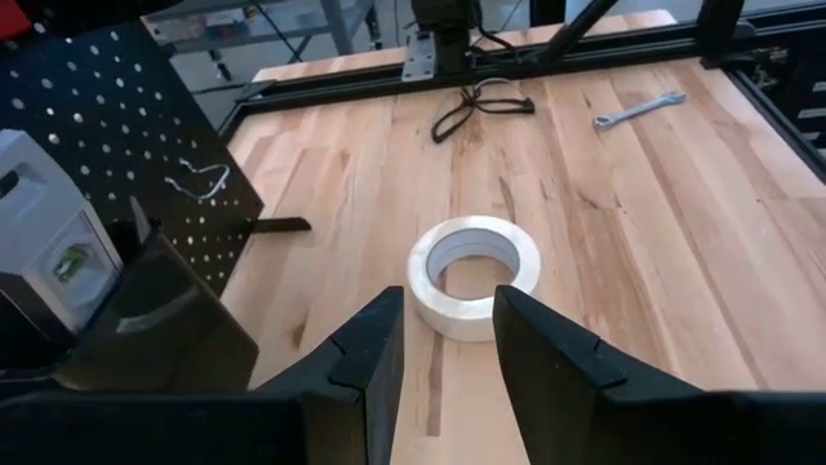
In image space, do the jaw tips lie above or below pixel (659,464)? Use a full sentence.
The jaw tips appear above pixel (659,464) in the image.

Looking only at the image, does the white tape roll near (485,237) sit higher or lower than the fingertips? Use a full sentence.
In the image, the white tape roll near (485,237) appears higher than the fingertips.

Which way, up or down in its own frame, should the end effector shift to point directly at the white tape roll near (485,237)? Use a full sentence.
For pointing at the white tape roll near (485,237), the required vertical shift in the tool frame is down.

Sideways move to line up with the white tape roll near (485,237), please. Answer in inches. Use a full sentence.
Measured left/right from the fingertips, the white tape roll near (485,237) sits 2.1 inches right.

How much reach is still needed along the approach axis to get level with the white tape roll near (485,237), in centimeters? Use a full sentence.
The axial distance from the jaws to the white tape roll near (485,237) is 27.0 centimeters.

